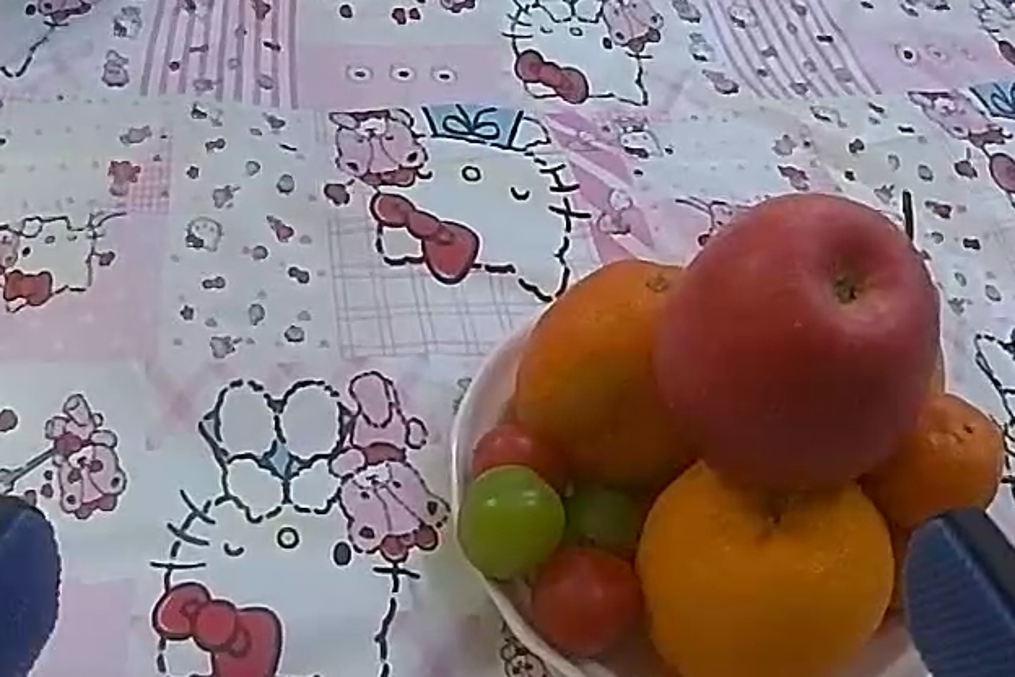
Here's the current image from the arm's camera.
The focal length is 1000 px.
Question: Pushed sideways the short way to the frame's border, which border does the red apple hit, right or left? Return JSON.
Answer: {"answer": "right"}

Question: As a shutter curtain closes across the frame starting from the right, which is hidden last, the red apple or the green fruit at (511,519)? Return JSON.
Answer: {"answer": "the green fruit"}

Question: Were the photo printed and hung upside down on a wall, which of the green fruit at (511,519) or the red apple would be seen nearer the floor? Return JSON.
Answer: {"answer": "the red apple"}

